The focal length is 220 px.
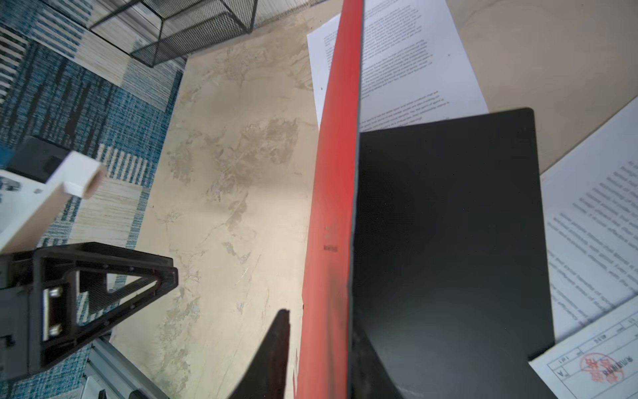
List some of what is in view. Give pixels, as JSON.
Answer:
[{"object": "red cover", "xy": [334, 173]}]

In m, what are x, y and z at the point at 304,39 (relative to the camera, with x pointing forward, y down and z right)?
(0.429, -0.282, -0.022)

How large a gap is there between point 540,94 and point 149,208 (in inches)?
29.33

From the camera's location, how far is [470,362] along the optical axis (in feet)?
0.724

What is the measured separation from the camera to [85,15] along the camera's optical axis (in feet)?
1.672

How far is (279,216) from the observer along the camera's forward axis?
0.367 meters

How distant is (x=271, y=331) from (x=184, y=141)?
1.930 ft

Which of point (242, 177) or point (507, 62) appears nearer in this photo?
point (507, 62)

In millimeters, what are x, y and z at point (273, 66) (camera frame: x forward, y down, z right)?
(455, -249, -86)

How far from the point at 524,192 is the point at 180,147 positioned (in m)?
0.646

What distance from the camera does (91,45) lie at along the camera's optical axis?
0.520 metres

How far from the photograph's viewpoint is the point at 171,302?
1.466 feet

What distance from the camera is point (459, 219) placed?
0.820 ft

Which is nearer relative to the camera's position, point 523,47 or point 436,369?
point 436,369

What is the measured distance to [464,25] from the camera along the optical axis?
0.962 feet

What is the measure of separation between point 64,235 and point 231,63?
0.520 metres

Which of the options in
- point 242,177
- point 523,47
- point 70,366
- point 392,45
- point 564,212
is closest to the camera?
point 564,212

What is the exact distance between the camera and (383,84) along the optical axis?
1.082ft
